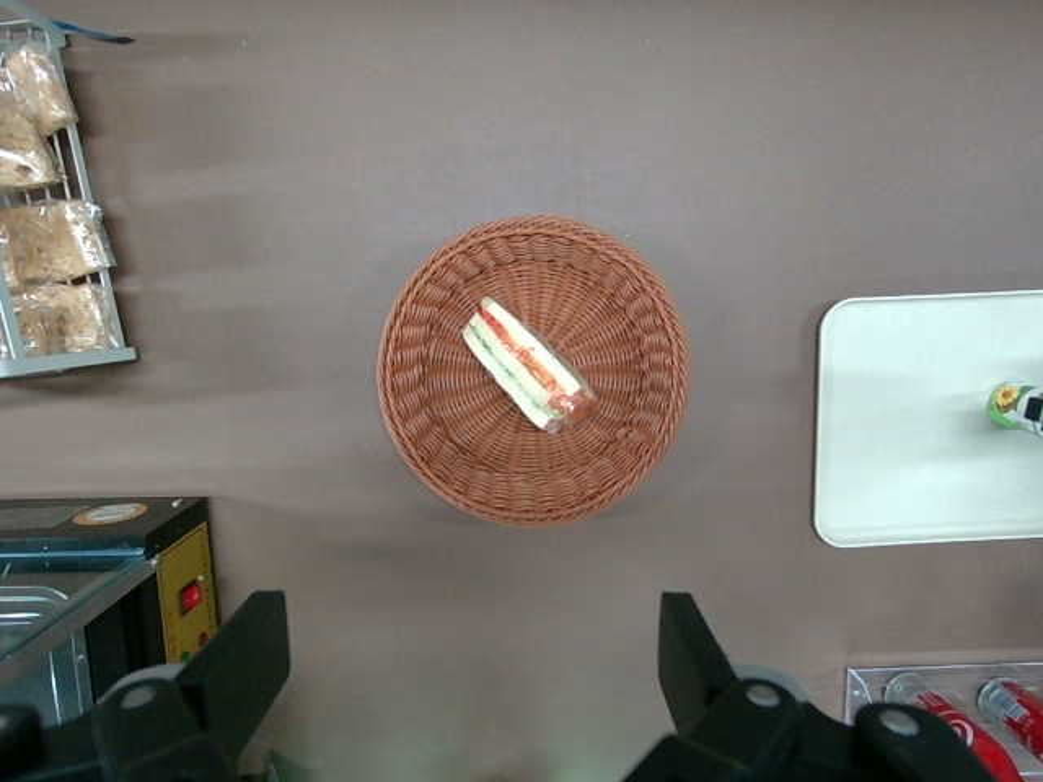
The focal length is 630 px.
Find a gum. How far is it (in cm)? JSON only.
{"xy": [1014, 406], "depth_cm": 59.9}
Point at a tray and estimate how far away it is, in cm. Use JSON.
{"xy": [915, 424], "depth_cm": 63.8}
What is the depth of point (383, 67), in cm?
57.7
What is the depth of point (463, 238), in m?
0.554
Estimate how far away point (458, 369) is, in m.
0.607
